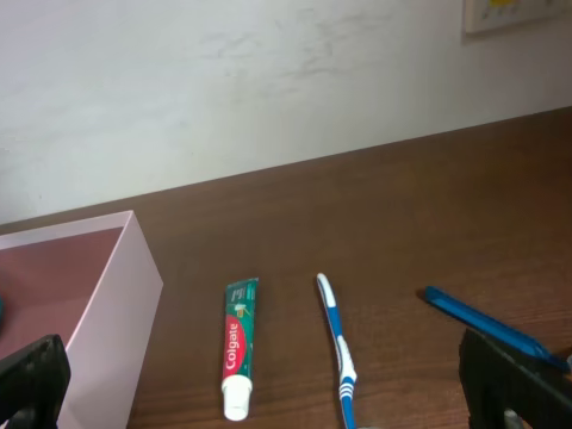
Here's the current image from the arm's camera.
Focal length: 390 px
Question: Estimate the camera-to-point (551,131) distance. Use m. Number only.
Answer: 0.572

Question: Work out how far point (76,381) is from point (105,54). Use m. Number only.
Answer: 0.463

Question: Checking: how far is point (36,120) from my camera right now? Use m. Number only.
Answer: 0.548

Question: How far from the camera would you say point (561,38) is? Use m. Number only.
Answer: 0.583

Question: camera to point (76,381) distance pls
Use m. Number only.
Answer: 0.210

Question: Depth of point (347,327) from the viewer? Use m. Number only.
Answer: 0.317

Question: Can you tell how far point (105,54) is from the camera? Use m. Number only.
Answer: 0.517

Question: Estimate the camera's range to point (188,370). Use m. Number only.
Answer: 0.302

